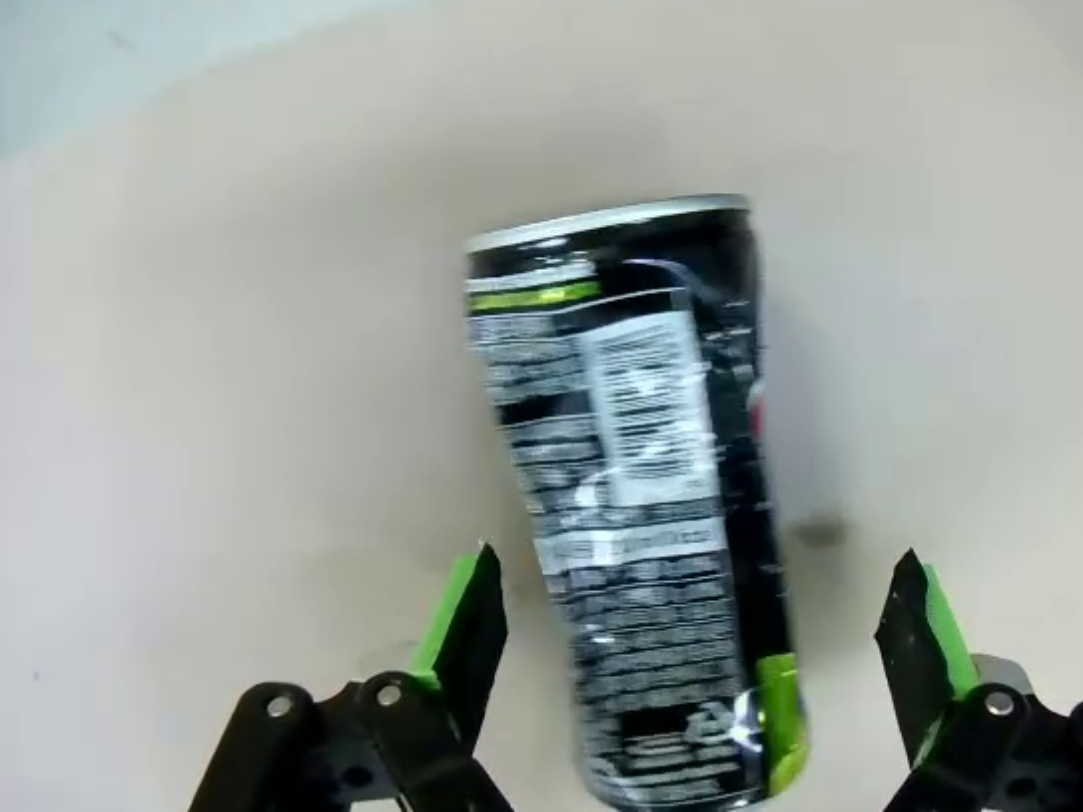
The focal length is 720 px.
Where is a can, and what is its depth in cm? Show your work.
Pixel: (613, 318)
Endpoints: (535, 523), (767, 498)
Apparent size = sqrt((767 - 535)^2 + (523 - 498)^2) = 233 px
True size ≈ 3.9 cm
Distance = focal length * true size / apparent size = 720 * 3.9 / 233 = 12.1 cm
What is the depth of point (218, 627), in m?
0.159
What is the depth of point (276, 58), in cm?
13.8
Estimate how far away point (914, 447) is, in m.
0.163
